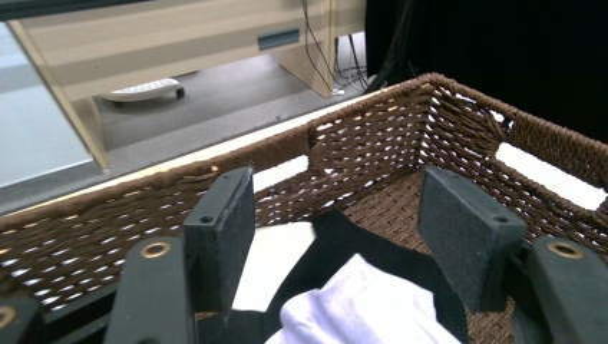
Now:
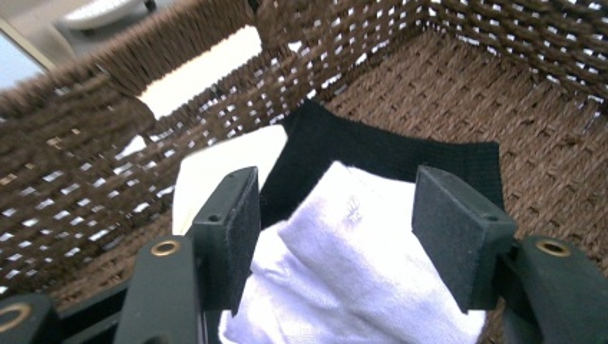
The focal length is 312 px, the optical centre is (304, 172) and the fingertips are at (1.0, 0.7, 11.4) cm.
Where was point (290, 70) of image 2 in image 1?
[322, 185]
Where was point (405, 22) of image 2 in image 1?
[401, 164]
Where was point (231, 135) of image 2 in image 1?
[270, 223]
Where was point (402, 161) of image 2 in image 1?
[395, 262]
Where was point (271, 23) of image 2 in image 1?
[318, 155]
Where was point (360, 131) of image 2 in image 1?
[368, 235]
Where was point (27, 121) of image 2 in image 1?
[161, 192]
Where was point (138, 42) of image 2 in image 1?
[242, 156]
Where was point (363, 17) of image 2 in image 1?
[375, 159]
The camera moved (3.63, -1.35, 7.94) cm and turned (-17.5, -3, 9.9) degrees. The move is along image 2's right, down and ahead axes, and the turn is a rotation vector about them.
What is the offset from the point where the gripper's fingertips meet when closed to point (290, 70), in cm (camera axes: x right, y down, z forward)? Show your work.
In image 1: (322, 185)
Lens distortion: small
Corrected for the turn = (322, 185) rotated by (17.5, 3, -9.9) degrees = (333, 83)
Disparity in x = 333 - 290 = 43 px
Pixels from centre = 333 - 304 = 29 px
Depth = (focal length × move right - pixels from centre × move ahead) / disparity = (312 × 3.63 - 29 × 7.94) / 43 = (1132.56 - 230.26) / 43 = 902.3 / 43 = 21.0 cm
Right of the camera = (x - centre x) × depth / focal length = (290 - 304) × 21.0 / 312 = -0.9 cm
Down from the camera = (y - centre y) × depth / focal length = (70 - 172) × 21.0 / 312 = -6.9 cm
From the fingertips = (right, down, depth) - fingertips = (-0.9, -6.9, 21.0) - (1.0, 0.7, 11.4) = (-1.9, -7.6, 9.6) cm
Would the fingertips close on that exact spot? no
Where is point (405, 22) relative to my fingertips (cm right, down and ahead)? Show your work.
In image 1: (401, 164)
Lens distortion: small, but the shift is too small to rely on once the turn is undone
Depth by eye ≈ 25.0 cm
Right of the camera = (x - centre x) × depth / focal length = (405 - 304) × 25.0 / 312 = 8.1 cm
Down from the camera = (y - centre y) × depth / focal length = (22 - 172) × 25.0 / 312 = -12.0 cm
From the fingertips = (right, down, depth) - fingertips = (8.1, -12.0, 25.0) - (1.0, 0.7, 11.4) = (7.1, -12.7, 13.6) cm
Would the fingertips close on that exact spot? no
